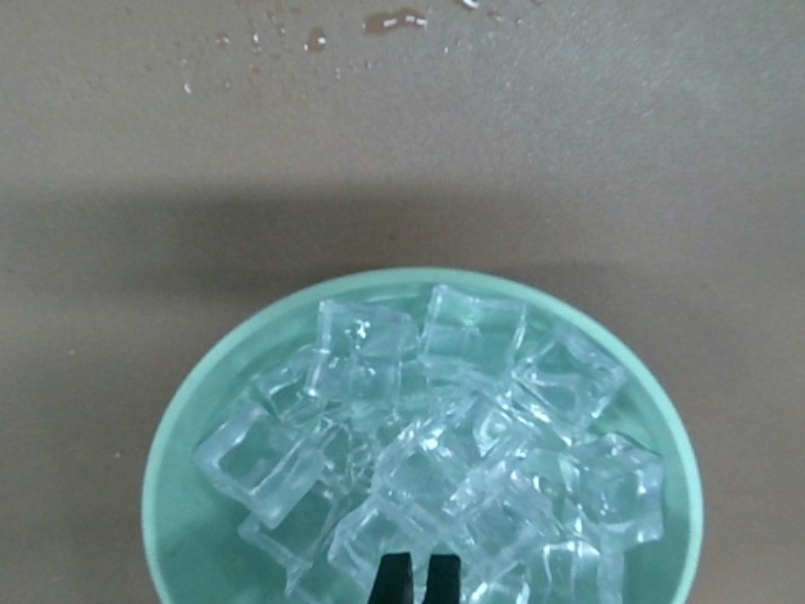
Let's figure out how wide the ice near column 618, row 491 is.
~23 mm

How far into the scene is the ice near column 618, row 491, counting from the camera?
~165 mm

